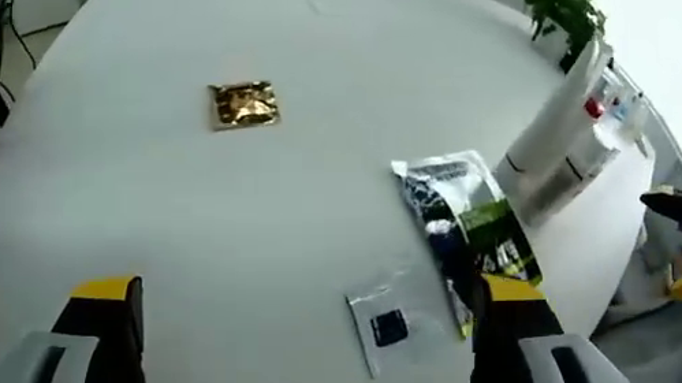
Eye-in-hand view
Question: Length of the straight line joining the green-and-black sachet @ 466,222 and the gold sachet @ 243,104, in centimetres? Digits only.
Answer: 23.0

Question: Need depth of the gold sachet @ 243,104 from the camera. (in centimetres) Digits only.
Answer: 26.9

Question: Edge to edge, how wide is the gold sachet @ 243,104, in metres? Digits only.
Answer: 0.062

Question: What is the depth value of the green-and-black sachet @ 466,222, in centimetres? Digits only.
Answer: 21.7

